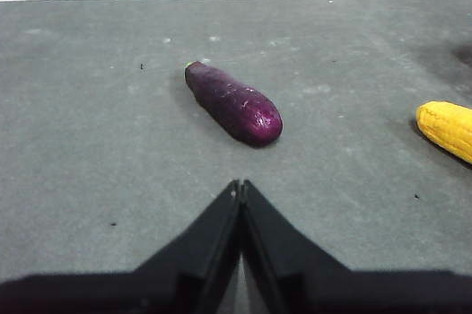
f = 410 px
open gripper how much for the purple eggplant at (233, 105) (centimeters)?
4.2cm
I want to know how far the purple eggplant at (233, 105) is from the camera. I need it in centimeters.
34.7cm
